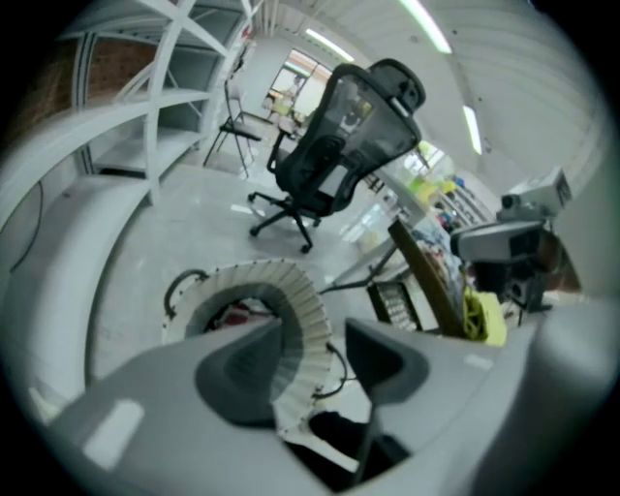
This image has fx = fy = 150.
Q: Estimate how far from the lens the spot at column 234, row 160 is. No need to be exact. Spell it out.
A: fifty-four inches
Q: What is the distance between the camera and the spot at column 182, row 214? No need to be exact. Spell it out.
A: twenty-eight inches
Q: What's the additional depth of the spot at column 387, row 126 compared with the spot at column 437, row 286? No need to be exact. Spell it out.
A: five inches
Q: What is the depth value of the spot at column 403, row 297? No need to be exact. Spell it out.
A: thirty-one inches
